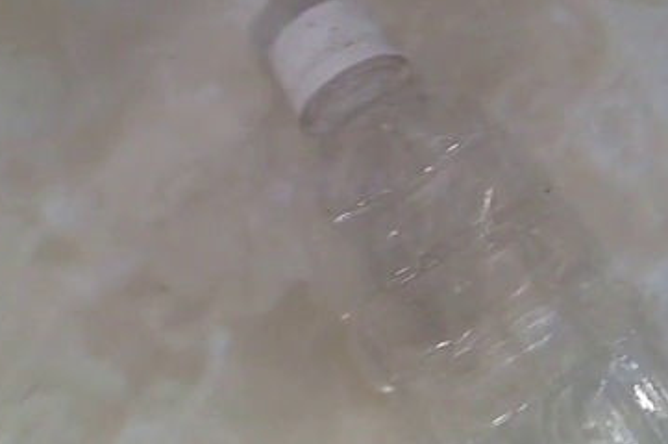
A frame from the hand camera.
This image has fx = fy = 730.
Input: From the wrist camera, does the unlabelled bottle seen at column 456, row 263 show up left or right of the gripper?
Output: right
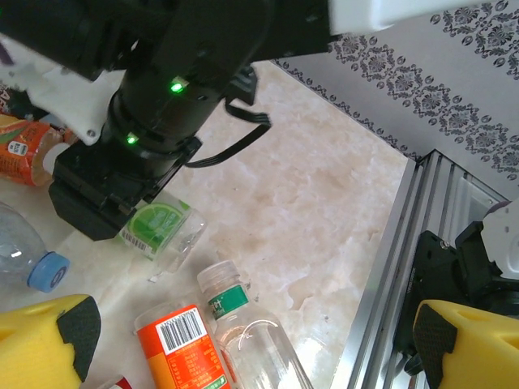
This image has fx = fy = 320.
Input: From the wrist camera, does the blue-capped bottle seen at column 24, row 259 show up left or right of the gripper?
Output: left
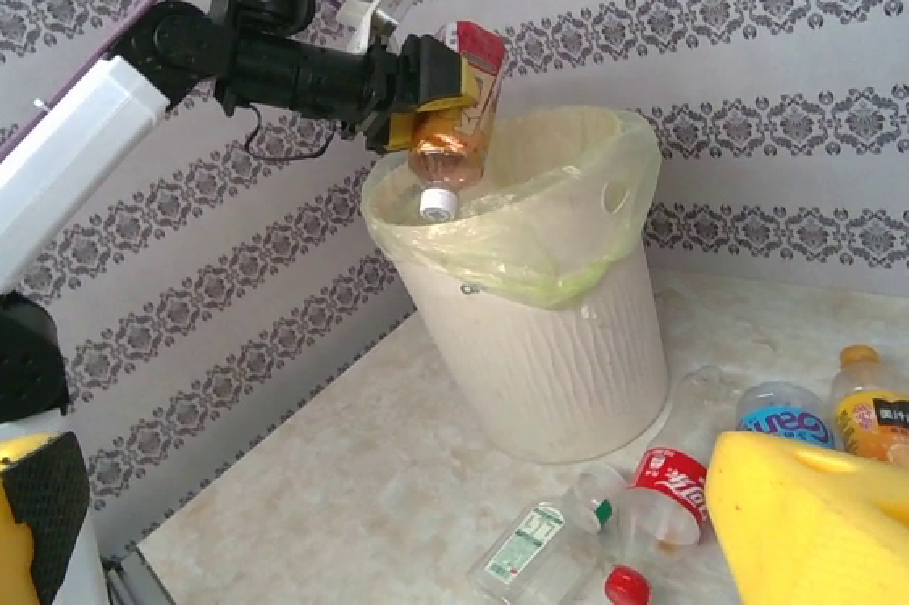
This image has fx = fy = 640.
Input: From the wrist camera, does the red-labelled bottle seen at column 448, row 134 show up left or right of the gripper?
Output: right
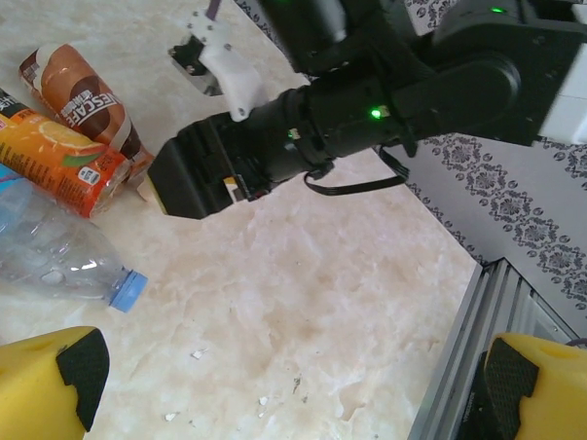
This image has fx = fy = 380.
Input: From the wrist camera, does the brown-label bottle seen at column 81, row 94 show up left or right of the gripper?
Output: left
